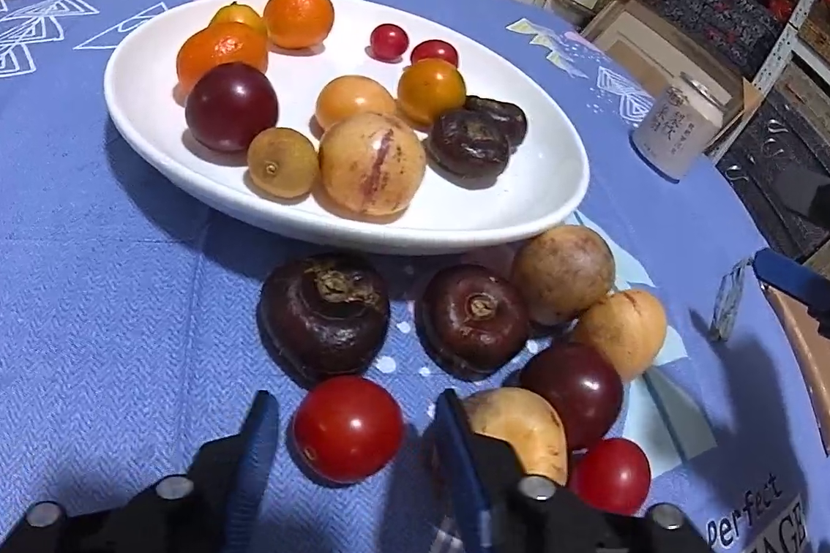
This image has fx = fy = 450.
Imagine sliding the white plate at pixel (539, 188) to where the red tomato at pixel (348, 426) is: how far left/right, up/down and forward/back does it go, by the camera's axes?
Left: 3.8 in, down: 3.5 in and back: 3.9 in
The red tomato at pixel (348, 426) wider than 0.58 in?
Yep
